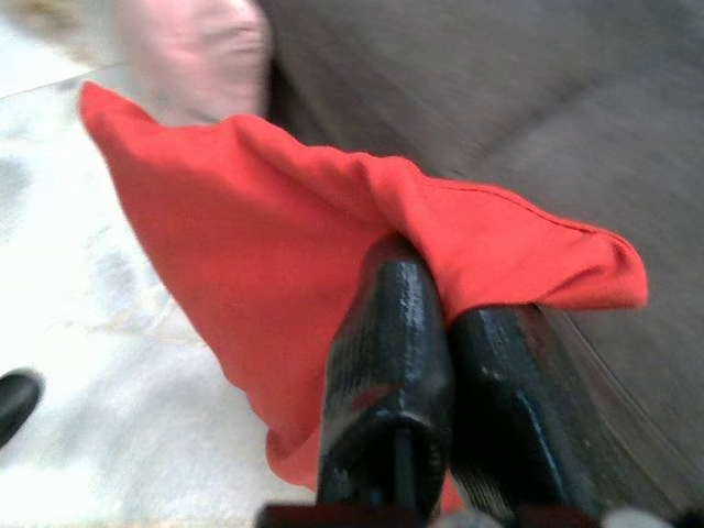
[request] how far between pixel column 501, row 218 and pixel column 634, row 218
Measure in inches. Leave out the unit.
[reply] 16
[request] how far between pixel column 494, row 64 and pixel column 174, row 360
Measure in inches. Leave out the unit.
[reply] 24
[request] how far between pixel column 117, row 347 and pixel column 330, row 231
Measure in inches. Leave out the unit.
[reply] 27
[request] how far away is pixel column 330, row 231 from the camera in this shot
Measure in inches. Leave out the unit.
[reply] 4
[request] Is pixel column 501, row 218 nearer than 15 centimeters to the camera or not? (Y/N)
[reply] Y
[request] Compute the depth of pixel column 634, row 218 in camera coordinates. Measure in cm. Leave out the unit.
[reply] 41
